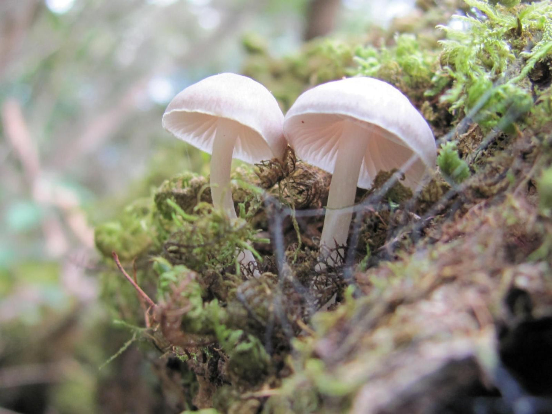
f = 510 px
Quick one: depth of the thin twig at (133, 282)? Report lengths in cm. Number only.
8.7
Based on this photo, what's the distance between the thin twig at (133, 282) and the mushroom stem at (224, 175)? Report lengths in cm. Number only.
2.4
